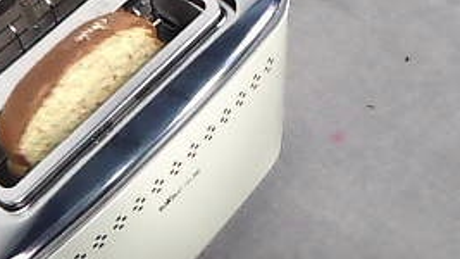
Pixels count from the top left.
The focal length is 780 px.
Operator: please estimate depth for the bread near (107,49)
Robot: 38.5 cm.
Operator: How wide is the bread near (107,49) where the fingers would close on it?
Robot: 3.6 cm.
Operator: How much distance lies between the toaster near (123,204) and the bread near (107,49), point to point?
Robot: 7.7 cm.
Operator: What is the length of the bread near (107,49) at its widest or tallest, whichever is longer?
Robot: 9.4 cm.
